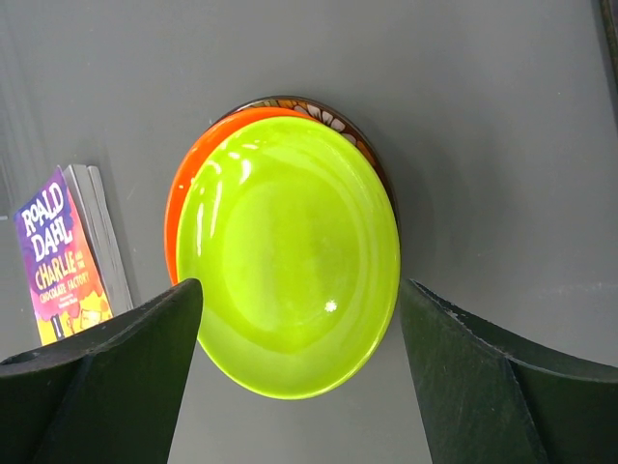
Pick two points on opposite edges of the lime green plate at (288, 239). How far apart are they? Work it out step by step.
Actual span ≈ 14.6 cm
Edges: (247, 126), (332, 388)
Span in the image = √((332 - 247)² + (388 - 126)²) = 275 px
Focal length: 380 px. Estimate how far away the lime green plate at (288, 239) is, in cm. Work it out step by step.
Distance from the camera = focal length × actual span / span in the image = 380 × 14.6 / 275 = 20.2 cm
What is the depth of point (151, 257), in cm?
30.0
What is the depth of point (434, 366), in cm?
10.9
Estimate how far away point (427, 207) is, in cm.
19.8
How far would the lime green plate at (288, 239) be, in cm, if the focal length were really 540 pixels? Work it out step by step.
Distance from the camera = focal length × actual span / span in the image = 540 × 14.6 / 275 = 28.7 cm
